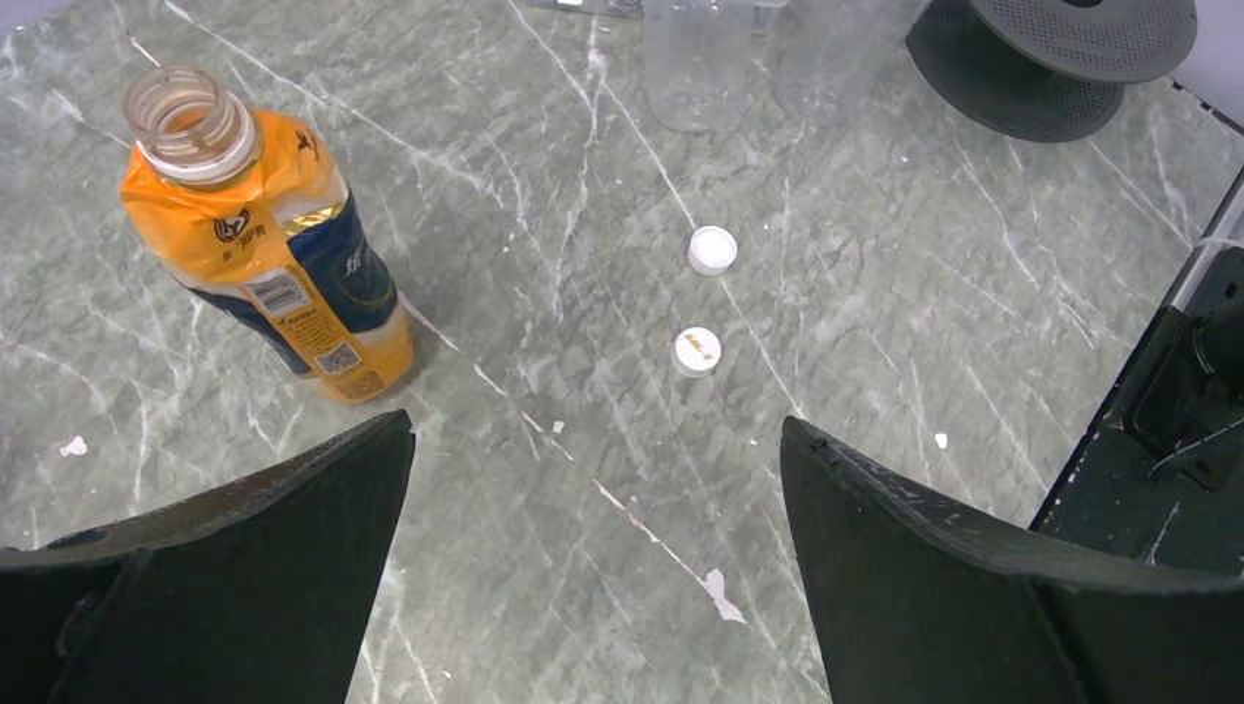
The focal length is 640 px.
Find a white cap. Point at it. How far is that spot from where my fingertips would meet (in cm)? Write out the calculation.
Where the fingertips would meet: pixel (594, 430), depth ≈ 14.9 cm
White cap: pixel (697, 345), depth ≈ 39.2 cm
Ahead = object depth - fingertip depth = 39.2 - 14.9 = 24.3 cm
Right of the fingertips ≈ 5.4 cm
Down from the fingertips ≈ -2.4 cm
Straight-line distance = √(ahead² + right² + down²) = √(24.3² + 5.4² + (-2.4)²) = 25.0 cm
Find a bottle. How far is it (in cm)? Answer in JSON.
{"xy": [235, 191], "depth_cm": 19.4}
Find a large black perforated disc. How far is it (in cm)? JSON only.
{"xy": [1121, 40], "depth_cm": 45.8}
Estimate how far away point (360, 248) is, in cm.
25.7
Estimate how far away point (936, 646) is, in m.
0.077
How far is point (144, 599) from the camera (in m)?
0.066
